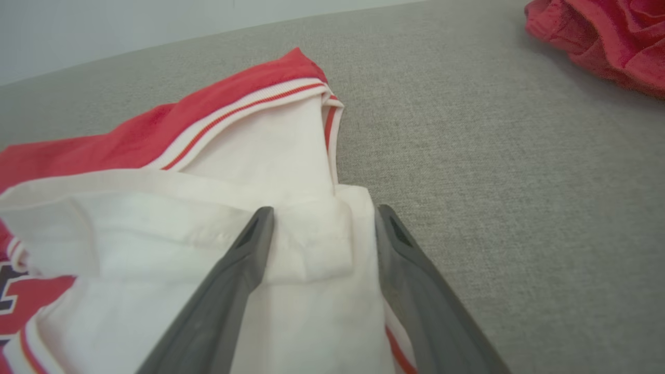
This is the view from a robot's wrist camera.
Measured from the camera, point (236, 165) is 12.9 centimeters away.
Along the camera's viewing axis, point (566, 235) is 10.5 centimeters out.
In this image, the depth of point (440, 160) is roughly 13.3 centimeters.
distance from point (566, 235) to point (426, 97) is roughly 10.8 centimeters
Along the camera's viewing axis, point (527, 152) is 13.0 centimeters out.
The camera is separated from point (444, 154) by 13.5 centimeters.
